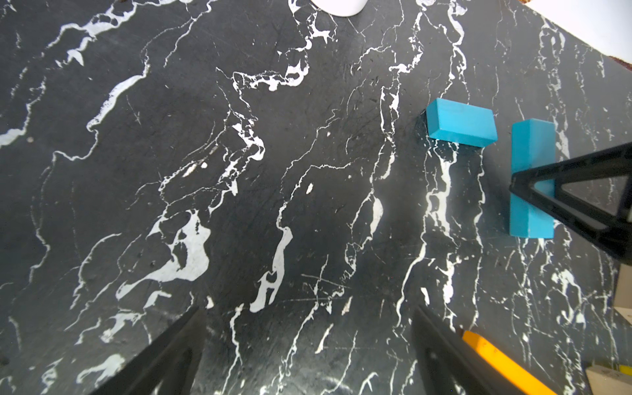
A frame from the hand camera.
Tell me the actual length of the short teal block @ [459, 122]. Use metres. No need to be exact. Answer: 0.06 metres or so.
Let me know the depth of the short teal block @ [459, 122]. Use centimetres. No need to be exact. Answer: Looks like 19 centimetres.
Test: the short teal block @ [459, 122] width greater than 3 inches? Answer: no
